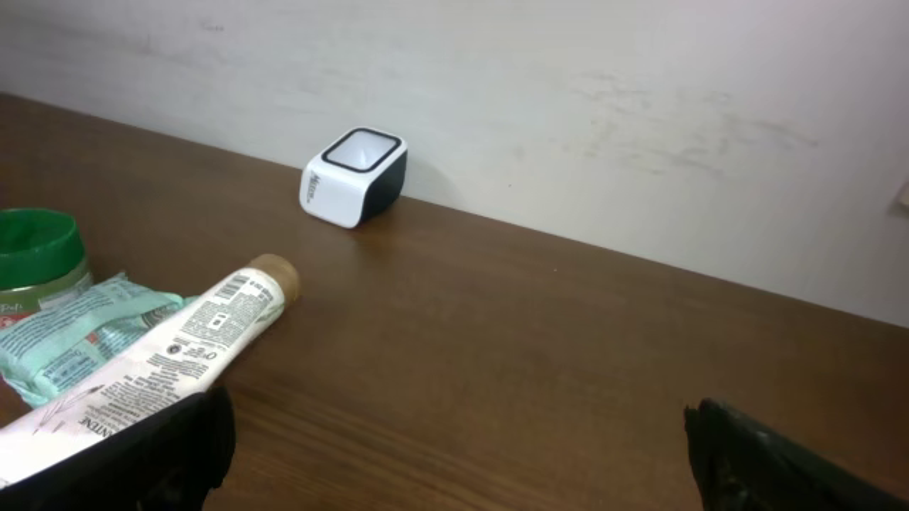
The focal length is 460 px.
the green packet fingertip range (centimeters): 28.9
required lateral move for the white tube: left
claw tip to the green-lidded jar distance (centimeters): 30.9
